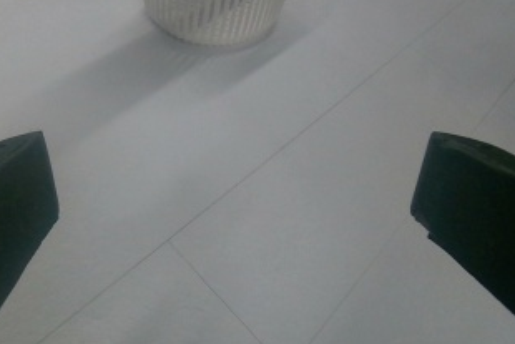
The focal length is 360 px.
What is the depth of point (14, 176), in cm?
7.1
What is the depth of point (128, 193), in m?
0.220
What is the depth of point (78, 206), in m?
0.210
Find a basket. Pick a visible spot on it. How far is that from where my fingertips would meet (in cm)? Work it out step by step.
Where the fingertips would meet: at (227, 162), depth: about 10.8 cm
Basket: at (211, 10), depth: about 26.5 cm
Forward = object depth - fingertip depth = 26.5 - 10.8 = 15.7 cm
Right of the fingertips: about -0.4 cm
Down from the fingertips: about -11.9 cm
Distance = sqrt(forward^2 + right^2 + down^2) = sqrt(15.7^2 + (-0.4)^2 + (-11.9)^2) = 19.7 cm
